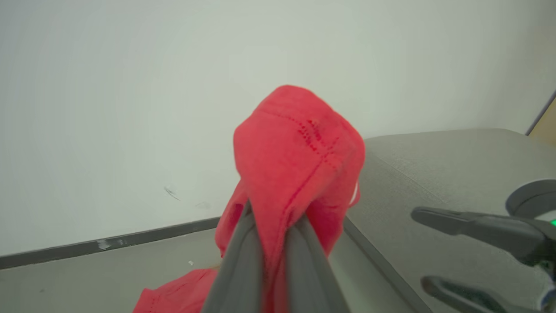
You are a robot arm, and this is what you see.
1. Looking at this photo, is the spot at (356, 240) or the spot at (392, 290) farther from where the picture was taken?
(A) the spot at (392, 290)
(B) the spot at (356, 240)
(B)
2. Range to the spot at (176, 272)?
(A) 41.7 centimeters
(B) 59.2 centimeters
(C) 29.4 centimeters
(B)
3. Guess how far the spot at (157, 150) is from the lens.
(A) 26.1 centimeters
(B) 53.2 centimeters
(B)
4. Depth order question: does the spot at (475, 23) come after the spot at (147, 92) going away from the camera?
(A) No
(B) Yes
(B)
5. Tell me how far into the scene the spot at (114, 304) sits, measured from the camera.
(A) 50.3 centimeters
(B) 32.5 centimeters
(A)
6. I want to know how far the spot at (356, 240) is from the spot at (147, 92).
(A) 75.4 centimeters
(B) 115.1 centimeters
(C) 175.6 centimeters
(A)
